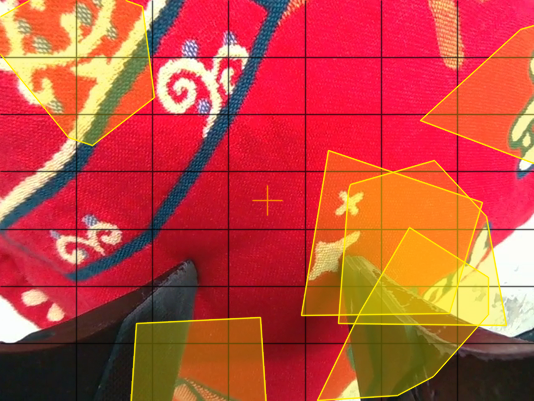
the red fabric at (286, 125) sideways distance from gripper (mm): 5 to the right
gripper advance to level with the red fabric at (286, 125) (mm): 22
